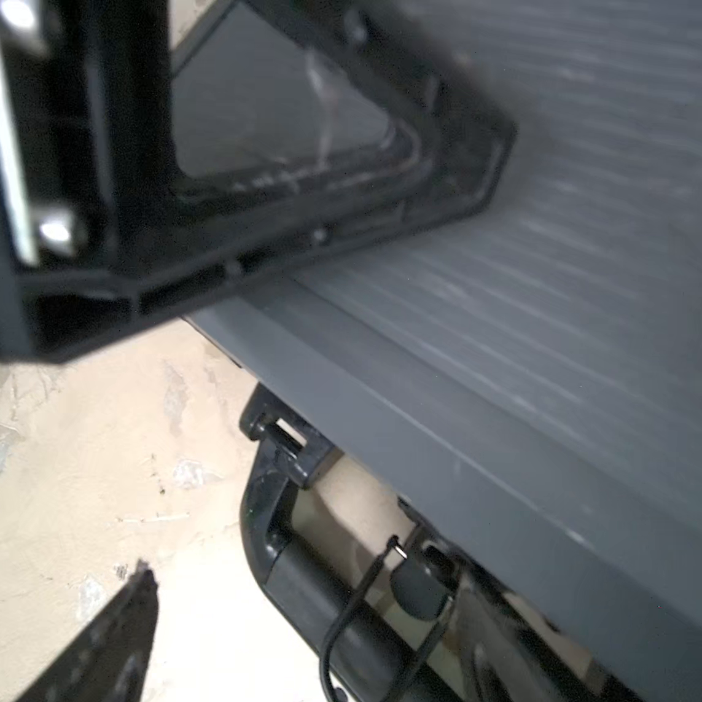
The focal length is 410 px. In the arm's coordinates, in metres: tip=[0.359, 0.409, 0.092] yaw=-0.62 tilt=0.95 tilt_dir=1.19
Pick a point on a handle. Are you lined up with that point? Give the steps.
Handle: pixel (331, 618)
Where the gripper would land if lowered straight down: (354, 595)
Error right in the picture ≈ -0.008 m
Error up in the picture ≈ -0.007 m
Picture right, in the arm's axes = (cos(yaw), sin(yaw)) = (cos(-0.62), sin(-0.62)) = (0.814, -0.581)
Picture up, in the arm's axes = (-sin(yaw), cos(yaw)) = (0.581, 0.814)
Move = error right * picture right + error up * picture up = -0.008 * (0.814, -0.581) + (-0.007) * (0.581, 0.814) = (-0.011, -0.001) m
New position = tip + move = (0.359, 0.409) + (-0.011, -0.001) = (0.348, 0.408) m
Distance to move = sqrt((-0.011)^2 + (-0.001)^2) = 0.011 m
Lined up (within 0.02 m)? 0.011 < 0.02, so yes
